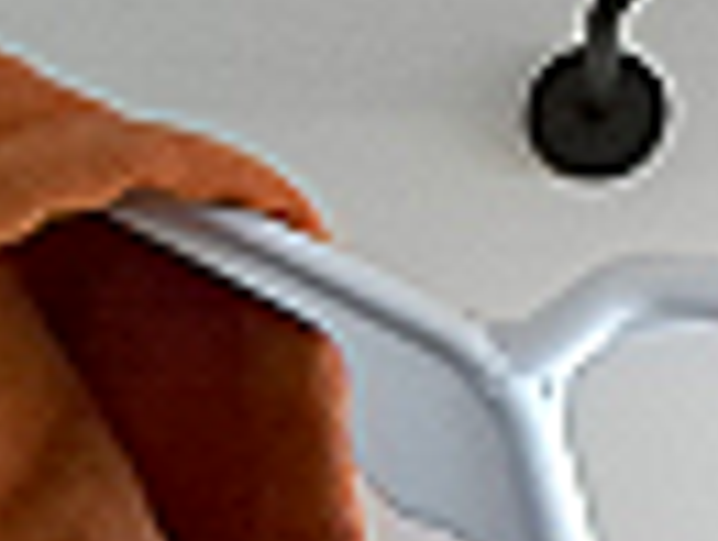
- estimated depth of the spot at pixel (524, 115): 30.9 centimetres
- the spot at pixel (535, 237) range from camera: 30.2 centimetres
- the spot at pixel (613, 138) camera distance: 29.8 centimetres
- measured depth of the spot at pixel (535, 126): 30.1 centimetres
- the spot at pixel (668, 104) z distance from camera: 29.8 centimetres
- the spot at pixel (535, 204) camera range: 30.4 centimetres
- Euclidean the spot at pixel (535, 126)–the spot at pixel (668, 104): 4.0 centimetres
- the spot at pixel (546, 193) distance to camera: 30.4 centimetres
